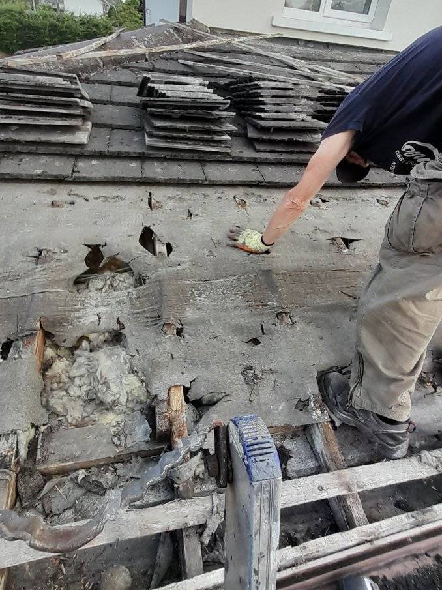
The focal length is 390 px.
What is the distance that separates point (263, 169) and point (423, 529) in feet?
7.97

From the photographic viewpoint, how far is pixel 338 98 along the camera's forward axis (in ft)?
11.1

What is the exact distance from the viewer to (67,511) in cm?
129

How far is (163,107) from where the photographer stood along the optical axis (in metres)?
2.76

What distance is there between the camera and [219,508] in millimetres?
1214

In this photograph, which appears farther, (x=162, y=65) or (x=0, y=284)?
(x=162, y=65)

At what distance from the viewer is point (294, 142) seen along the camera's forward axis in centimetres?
309

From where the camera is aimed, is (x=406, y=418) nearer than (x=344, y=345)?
Yes

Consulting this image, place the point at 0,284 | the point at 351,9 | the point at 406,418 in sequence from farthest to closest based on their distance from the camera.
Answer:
the point at 351,9, the point at 0,284, the point at 406,418

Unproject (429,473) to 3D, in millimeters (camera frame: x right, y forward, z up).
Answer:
(727, 1382, -618)

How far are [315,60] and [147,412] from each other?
174 inches

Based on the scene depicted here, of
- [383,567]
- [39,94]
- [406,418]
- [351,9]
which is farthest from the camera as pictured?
[351,9]

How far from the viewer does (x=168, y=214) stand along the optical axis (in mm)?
2400

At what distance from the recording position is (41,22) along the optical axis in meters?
26.2

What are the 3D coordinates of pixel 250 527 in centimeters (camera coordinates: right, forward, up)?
(5, 66, -38)

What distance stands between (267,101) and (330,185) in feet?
2.92

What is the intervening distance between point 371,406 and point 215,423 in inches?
36.9

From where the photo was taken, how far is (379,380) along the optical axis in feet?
4.78

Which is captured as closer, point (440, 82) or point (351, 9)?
point (440, 82)

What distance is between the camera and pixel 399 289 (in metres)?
1.35

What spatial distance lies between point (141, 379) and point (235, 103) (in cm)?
276

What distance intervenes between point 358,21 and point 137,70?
3591 millimetres

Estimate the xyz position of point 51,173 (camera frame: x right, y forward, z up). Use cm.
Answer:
(-109, 245, 78)
